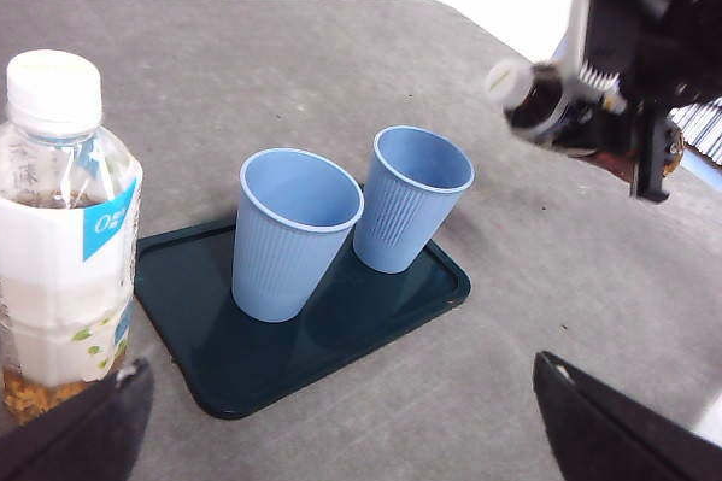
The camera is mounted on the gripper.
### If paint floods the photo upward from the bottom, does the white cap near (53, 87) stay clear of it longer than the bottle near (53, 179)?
Yes

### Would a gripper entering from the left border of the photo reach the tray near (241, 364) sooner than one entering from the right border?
Yes

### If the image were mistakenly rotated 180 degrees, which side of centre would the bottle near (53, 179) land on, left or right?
Right

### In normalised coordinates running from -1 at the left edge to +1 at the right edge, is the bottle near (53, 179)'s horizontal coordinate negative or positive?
Negative

